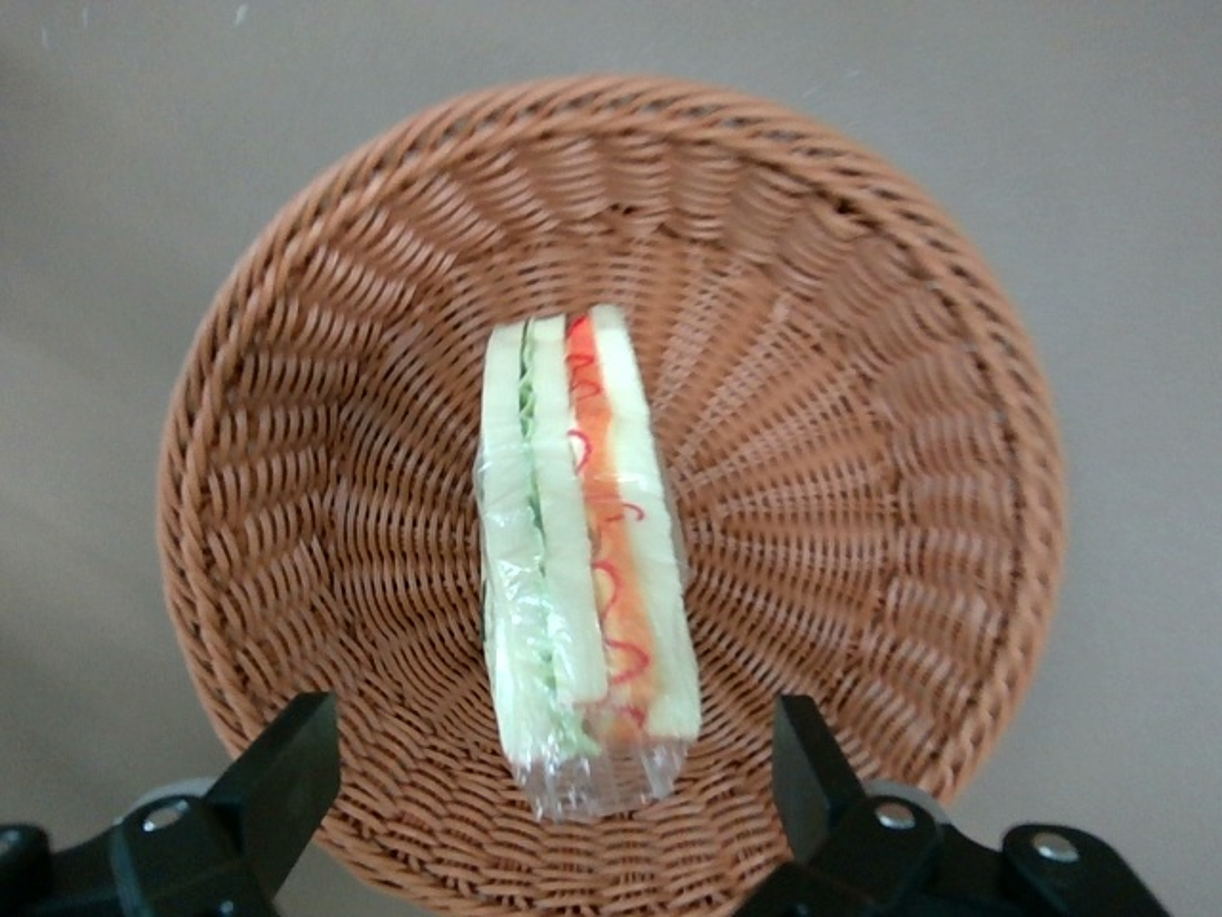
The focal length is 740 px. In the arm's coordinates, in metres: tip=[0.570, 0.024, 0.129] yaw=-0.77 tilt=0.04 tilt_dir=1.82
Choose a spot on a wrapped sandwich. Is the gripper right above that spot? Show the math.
Wrapped sandwich: pixel (583, 575)
Going straight down, the gripper lands at: (563, 696)
Gap right in the picture ≈ 0.003 m
Gap up in the picture ≈ 0.021 m
Picture right, in the arm's axes = (cos(yaw), sin(yaw)) = (cos(-0.77), sin(-0.77)) = (0.718, -0.696)
Picture up, in the arm's axes = (-sin(yaw), cos(yaw)) = (0.696, 0.718)
Move = gap right × picture right + gap up × picture up = 0.003 × (0.718, -0.696) + 0.021 × (0.696, 0.718) = (0.017, 0.013) m
Target = tip + move = (0.570, 0.024) + (0.017, 0.013) = (0.587, 0.037) m
Distance to move = √(0.017² + 0.013²) = 0.021 m
Lined up (within 0.02 m)? 0.021 ≥ 0.02, so no
